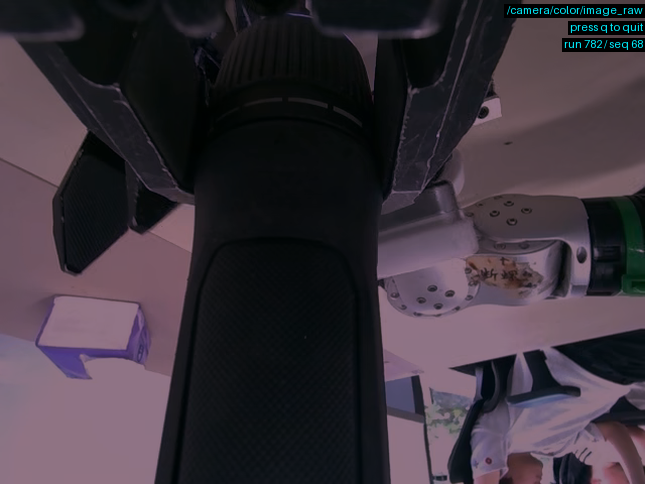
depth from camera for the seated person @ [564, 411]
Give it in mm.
1460 mm

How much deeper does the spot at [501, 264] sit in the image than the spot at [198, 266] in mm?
153 mm

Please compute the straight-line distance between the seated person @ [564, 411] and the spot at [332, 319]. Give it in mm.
1774 mm

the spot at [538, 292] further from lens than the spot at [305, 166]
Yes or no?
yes

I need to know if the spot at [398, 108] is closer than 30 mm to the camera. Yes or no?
no

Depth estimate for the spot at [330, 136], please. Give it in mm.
74 mm

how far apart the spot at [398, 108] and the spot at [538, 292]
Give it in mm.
205 mm

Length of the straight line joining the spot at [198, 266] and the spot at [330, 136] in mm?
34 mm

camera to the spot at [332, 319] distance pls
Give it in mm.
61 mm

